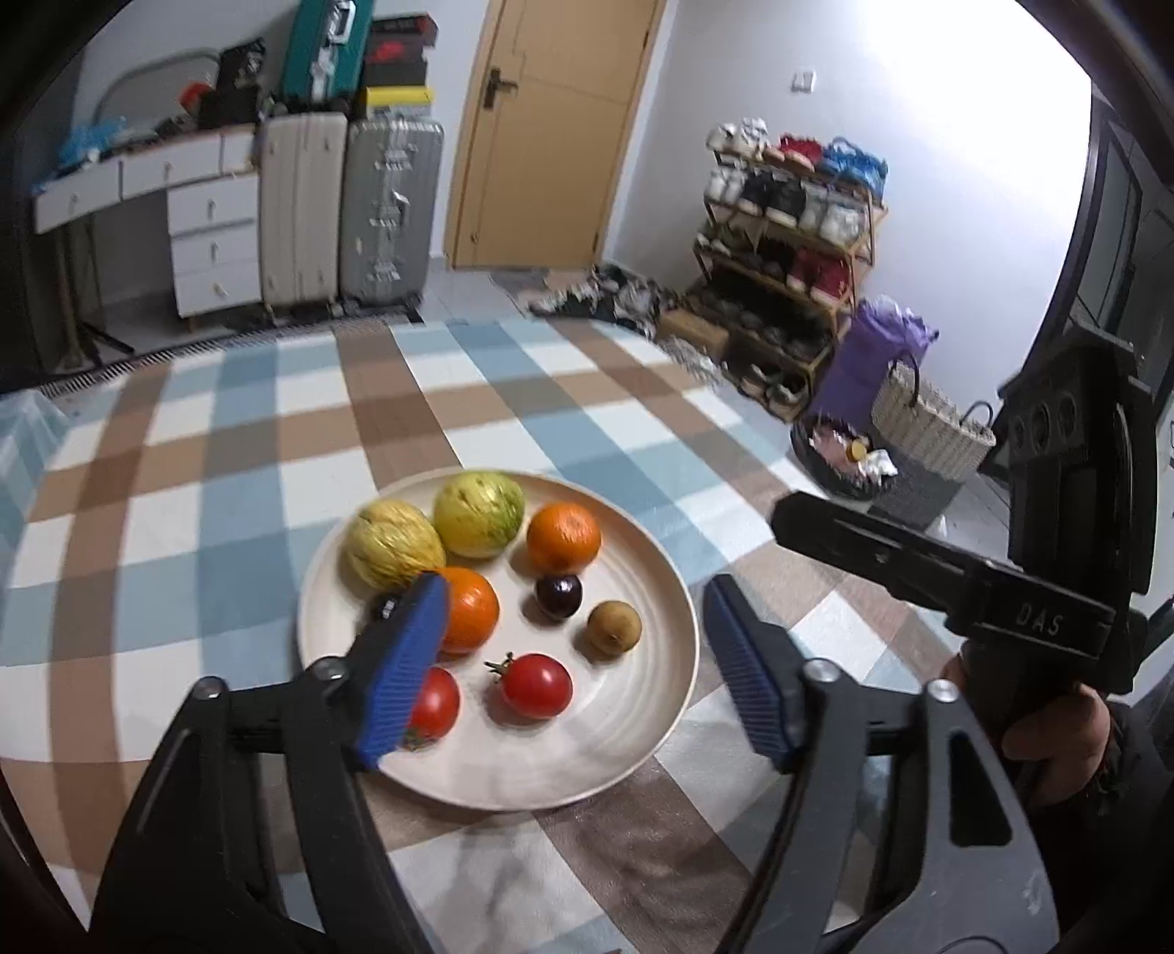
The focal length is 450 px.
Prompt: For the yellow-green fruits to end up at the plate near column 662, row 706, does it shift right or left?
Response: right

Prompt: Looking at the picture, is the yellow-green fruits down or up from the plate near column 662, row 706? Just say which.
Response: up

Prompt: Does the dark plum stay within the width that fits between gripper fingers opened to 60 millimetres?
Response: yes

